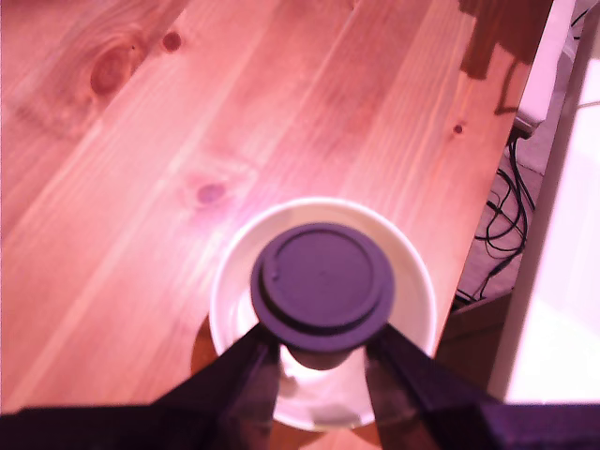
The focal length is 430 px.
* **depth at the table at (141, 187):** 0.231 m
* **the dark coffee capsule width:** 0.036 m
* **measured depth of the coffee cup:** 0.099 m
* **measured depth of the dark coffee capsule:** 0.102 m
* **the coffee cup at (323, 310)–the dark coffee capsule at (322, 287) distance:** 0.006 m
